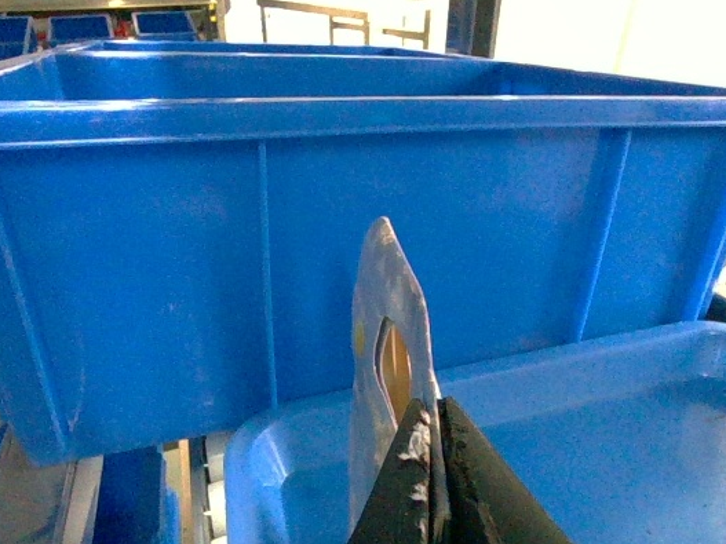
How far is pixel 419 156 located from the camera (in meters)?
0.271

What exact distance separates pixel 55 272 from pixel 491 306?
23.0 centimetres

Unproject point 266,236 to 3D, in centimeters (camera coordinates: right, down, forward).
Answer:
(-4.4, -1.6, 25.8)

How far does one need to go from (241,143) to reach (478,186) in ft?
0.409

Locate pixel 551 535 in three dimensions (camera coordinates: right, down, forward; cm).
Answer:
(2.3, 3.2, 6.6)

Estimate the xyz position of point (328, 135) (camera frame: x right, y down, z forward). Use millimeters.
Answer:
(-14, -59, 242)

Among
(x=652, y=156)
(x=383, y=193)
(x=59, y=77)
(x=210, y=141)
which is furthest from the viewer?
(x=59, y=77)

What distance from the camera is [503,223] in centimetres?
31.0

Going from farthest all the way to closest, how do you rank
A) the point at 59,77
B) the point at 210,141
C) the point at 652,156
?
the point at 59,77, the point at 652,156, the point at 210,141

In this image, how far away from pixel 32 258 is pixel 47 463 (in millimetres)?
113

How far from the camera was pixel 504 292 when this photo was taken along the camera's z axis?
1.094 ft

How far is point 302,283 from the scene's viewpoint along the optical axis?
27.8 centimetres

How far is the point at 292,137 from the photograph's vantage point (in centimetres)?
23.7

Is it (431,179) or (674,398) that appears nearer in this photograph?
(431,179)

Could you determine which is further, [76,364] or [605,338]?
[605,338]

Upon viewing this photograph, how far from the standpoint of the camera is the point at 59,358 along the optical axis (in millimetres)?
255

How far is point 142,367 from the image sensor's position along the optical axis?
0.270m

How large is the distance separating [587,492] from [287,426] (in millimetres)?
160

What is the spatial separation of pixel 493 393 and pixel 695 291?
179 millimetres

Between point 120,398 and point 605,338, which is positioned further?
point 605,338

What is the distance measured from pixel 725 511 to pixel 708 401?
0.088m

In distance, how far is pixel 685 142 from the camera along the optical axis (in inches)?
12.88

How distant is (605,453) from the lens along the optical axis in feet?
0.992
